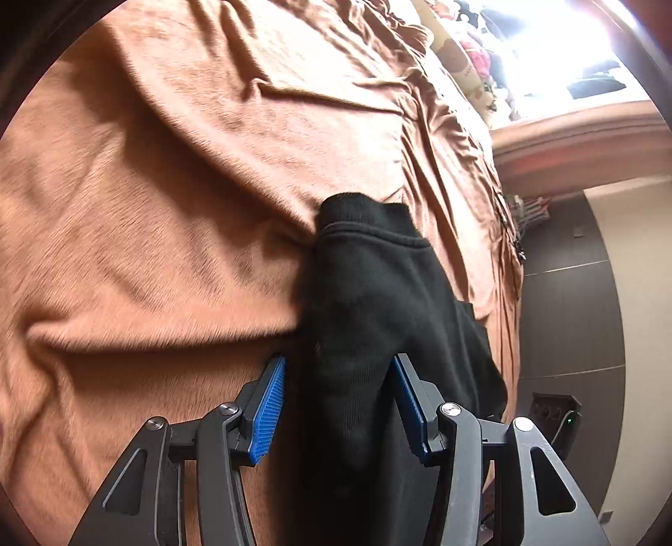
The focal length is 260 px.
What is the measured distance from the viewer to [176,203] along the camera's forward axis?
0.08 meters

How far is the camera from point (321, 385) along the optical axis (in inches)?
3.87

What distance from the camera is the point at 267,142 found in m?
0.12

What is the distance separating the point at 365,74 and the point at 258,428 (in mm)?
366

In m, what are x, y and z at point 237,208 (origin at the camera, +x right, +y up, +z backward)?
(-0.044, 0.036, -0.103)

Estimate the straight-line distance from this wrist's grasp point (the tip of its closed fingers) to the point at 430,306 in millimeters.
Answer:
58

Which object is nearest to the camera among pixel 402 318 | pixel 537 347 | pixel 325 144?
pixel 402 318

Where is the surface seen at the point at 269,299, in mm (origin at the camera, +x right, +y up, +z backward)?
(-29, -4, -109)

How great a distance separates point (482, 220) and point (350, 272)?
50.0cm

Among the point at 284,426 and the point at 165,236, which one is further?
the point at 284,426

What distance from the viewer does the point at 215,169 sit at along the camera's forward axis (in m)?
0.10

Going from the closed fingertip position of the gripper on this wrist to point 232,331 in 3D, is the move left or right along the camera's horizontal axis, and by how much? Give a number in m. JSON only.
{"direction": "left", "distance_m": 0.040}

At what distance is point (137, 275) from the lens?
0.07 m

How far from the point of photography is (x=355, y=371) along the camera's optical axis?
0.335 ft

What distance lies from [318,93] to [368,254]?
149 mm

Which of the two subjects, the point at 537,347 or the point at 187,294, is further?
the point at 537,347

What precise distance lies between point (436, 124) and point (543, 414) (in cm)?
158.3

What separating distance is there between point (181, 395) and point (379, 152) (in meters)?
0.24

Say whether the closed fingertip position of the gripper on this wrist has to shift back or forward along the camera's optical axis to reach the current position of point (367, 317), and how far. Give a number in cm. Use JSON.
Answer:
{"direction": "back", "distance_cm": 2.1}

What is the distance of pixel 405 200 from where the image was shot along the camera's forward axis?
228mm

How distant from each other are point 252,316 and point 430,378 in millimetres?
91

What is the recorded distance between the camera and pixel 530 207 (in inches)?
51.51

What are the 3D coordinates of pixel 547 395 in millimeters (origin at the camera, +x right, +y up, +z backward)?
(1232, -607, -1043)

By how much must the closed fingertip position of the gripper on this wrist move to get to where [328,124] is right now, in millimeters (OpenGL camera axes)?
(-6, 161, -36)

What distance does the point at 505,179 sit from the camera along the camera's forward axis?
4.275 feet

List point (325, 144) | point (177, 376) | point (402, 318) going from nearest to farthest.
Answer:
1. point (177, 376)
2. point (402, 318)
3. point (325, 144)

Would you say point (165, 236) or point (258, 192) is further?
point (258, 192)
